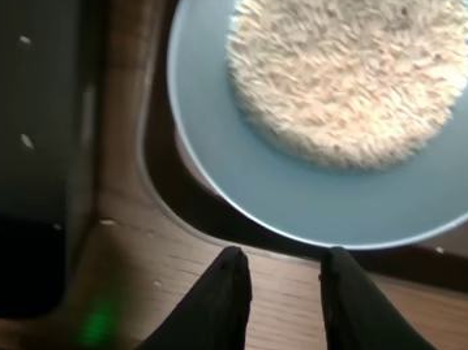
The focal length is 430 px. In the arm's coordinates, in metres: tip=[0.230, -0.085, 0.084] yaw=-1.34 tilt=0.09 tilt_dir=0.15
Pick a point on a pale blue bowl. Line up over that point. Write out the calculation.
Pale blue bowl: at (387, 208)
Where the gripper would land: (277, 133)
Gap right in the image ≈ 0.042 m
Gap up in the image ≈ -0.023 m
Image right, in the arm's axes = (cos(yaw), sin(yaw)) = (cos(-1.34), sin(-1.34)) = (0.229, -0.973)
Image up, in the arm's axes = (-sin(yaw), cos(yaw)) = (0.973, 0.229)
Move = gap right · image right + gap up · image up = 0.042 · (0.229, -0.973) + (-0.023) · (0.973, 0.229) = (-0.013, -0.046) m
Goal = tip + move = (0.230, -0.085) + (-0.013, -0.046) = (0.217, -0.131) m
Length of the move = √((-0.013)² + (-0.046)²) = 0.048 m
Lined up before the move (within 0.02 m)? 0.048 ≥ 0.02, so no
